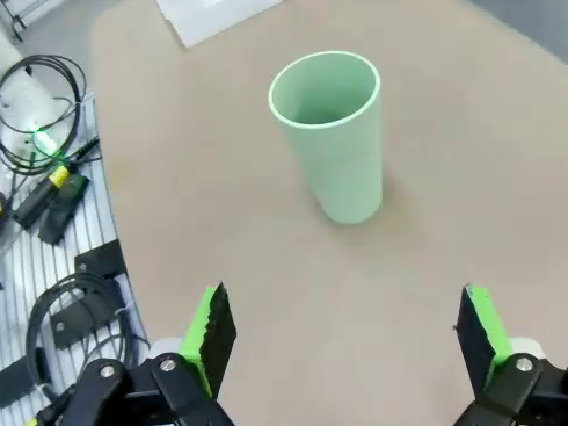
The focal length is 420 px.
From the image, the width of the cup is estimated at 7.7cm.
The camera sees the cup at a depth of 30.5cm.
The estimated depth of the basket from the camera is 64.6cm.
